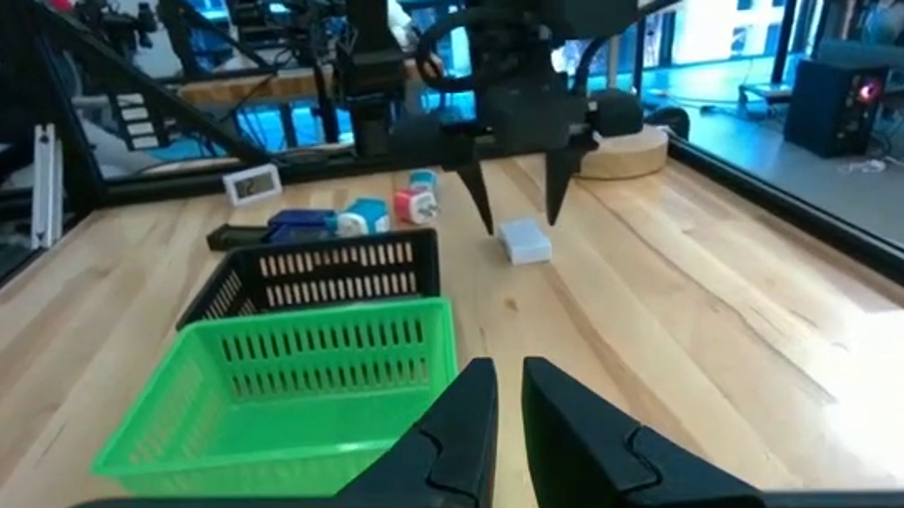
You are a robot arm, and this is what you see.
three-part fingertip move to the green basket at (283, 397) ... Left: 12.2 cm, down: 11.7 cm and forward: 18.9 cm
required lateral move for the white block at (527, 243) ... Right
TCP approach offset of the white block at (527, 243) ... 35.7 cm
